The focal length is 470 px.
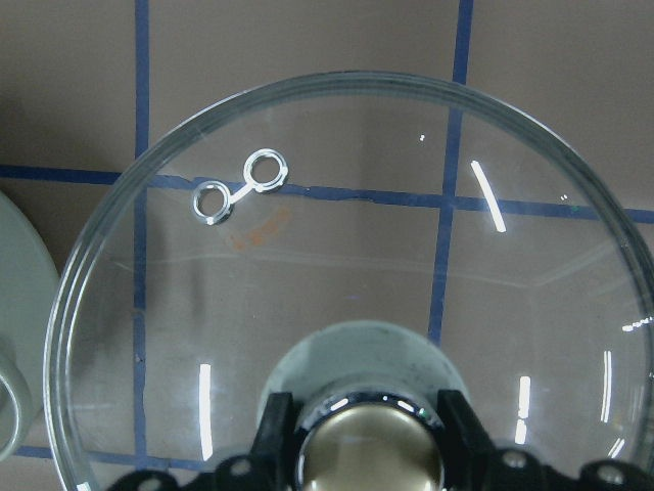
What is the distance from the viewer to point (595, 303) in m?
0.35

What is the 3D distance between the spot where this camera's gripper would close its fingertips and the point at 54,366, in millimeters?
118

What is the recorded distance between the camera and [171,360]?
36.8 centimetres

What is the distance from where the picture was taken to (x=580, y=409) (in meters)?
0.34

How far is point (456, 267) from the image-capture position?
1.207 ft

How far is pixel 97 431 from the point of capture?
35.8 centimetres

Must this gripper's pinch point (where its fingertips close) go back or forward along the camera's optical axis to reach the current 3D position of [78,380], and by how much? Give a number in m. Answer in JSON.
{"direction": "forward", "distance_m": 0.024}

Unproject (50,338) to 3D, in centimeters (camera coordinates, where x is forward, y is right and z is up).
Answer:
(17.8, -10.7, -3.6)

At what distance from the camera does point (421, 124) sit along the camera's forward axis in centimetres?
34.8

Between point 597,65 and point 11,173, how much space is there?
17.76 inches

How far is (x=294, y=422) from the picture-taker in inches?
5.61

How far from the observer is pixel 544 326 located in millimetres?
357

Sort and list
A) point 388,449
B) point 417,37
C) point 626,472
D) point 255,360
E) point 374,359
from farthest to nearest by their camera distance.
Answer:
point 255,360 → point 417,37 → point 374,359 → point 388,449 → point 626,472

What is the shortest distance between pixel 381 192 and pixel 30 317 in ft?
0.91

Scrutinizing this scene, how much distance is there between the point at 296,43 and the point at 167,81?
101 mm

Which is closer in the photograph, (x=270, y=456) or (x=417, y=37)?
(x=270, y=456)

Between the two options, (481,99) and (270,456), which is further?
(481,99)

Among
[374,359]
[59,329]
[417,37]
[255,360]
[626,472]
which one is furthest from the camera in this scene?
[255,360]

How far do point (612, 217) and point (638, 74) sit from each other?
8.95 inches

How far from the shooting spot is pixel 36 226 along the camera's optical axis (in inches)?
14.72

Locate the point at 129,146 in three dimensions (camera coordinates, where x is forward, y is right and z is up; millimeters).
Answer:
(363, -157, 73)

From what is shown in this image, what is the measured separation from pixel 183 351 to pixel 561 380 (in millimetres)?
286

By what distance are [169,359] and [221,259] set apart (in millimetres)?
90

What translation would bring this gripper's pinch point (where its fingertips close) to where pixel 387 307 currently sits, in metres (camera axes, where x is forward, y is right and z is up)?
(0.215, 0.032, 0.009)

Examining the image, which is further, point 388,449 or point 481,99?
point 481,99

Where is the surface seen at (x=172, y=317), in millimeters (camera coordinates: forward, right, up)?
(363, -124, -58)

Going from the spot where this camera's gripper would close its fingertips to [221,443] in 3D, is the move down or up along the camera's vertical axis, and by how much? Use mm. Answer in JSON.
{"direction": "down", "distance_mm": 97}
